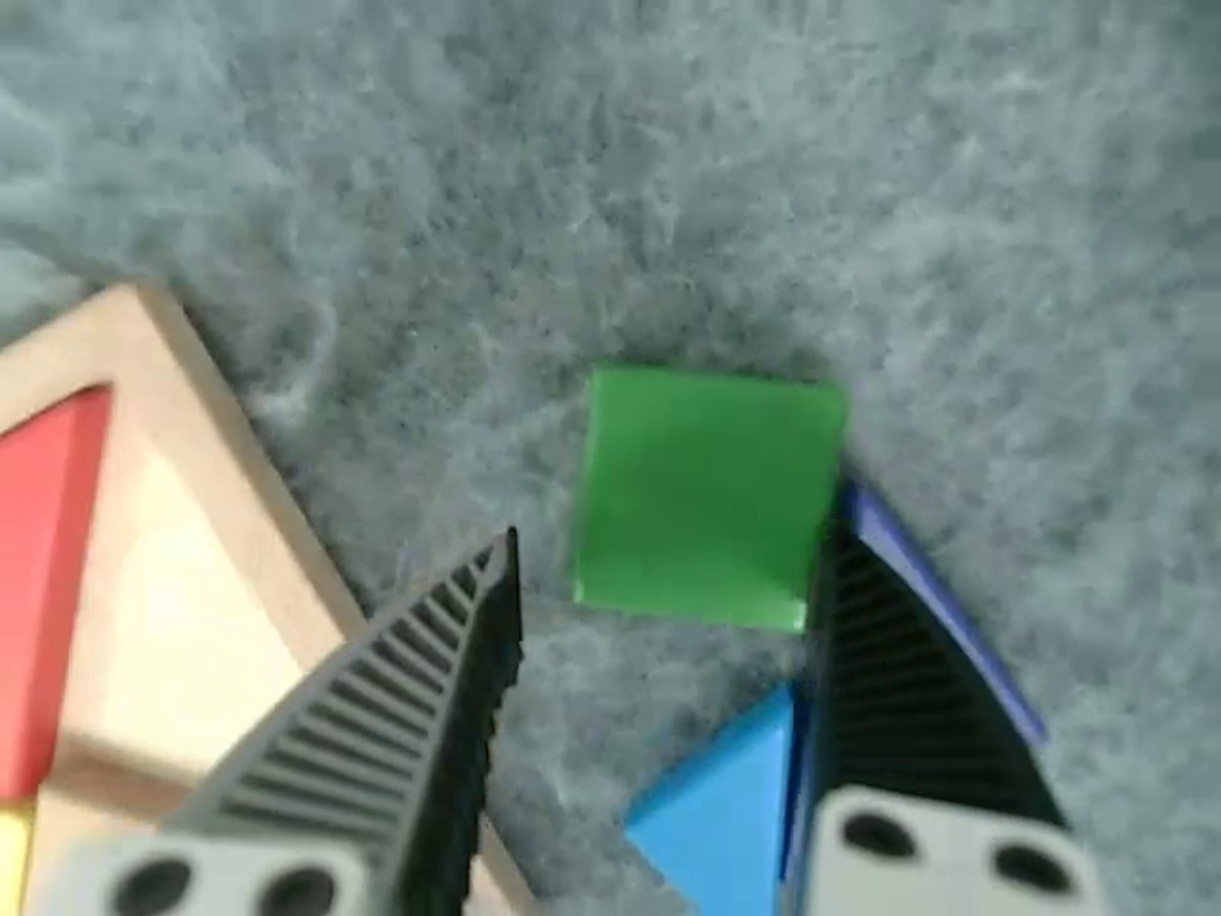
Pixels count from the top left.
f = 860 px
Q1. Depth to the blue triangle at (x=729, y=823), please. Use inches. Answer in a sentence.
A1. The blue triangle at (x=729, y=823) is at a depth of 5.2 inches.

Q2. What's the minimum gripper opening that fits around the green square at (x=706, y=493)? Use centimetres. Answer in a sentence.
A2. The width across the green square at (x=706, y=493) works out to 3.4 centimetres.

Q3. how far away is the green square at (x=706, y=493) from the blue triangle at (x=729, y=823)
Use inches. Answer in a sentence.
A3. Measured point to point, the blue triangle at (x=729, y=823) and the green square at (x=706, y=493) are 2.1 inches apart.

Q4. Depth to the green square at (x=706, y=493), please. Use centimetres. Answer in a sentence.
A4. From the viewpoint of this photo, the green square at (x=706, y=493) is 11.9 centimetres away.

